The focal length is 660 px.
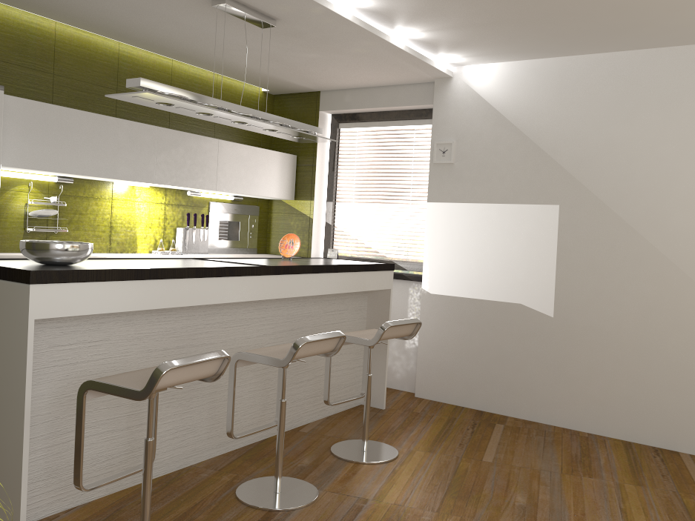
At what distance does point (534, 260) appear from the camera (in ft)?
16.4

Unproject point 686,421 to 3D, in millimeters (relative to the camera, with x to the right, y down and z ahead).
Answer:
(2287, 1086, 4429)

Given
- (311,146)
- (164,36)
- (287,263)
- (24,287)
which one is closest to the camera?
(24,287)

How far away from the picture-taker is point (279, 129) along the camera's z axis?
4.19 meters

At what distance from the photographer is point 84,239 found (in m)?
4.86

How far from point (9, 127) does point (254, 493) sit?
2619 millimetres

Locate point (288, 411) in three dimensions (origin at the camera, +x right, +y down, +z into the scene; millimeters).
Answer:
(-393, 1016, 4430)

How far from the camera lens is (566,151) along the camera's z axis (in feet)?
15.9

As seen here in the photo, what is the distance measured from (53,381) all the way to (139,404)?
526 millimetres

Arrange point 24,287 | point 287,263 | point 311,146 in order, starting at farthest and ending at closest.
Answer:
point 311,146, point 287,263, point 24,287

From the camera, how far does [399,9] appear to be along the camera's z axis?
4.05m

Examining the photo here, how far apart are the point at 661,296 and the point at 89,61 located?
14.4 ft

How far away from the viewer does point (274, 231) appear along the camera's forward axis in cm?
652

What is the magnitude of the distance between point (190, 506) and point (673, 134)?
383 cm

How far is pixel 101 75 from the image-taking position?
16.0 feet

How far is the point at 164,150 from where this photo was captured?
4.99 meters

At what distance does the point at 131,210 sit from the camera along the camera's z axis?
17.0 ft

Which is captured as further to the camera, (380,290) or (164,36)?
(380,290)

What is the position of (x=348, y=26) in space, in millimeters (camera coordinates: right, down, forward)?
(10, -1493, 4175)

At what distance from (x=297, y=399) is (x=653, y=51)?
3438 millimetres

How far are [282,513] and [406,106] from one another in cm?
371

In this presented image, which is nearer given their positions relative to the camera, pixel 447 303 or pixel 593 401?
pixel 593 401

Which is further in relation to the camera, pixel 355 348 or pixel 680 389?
pixel 355 348
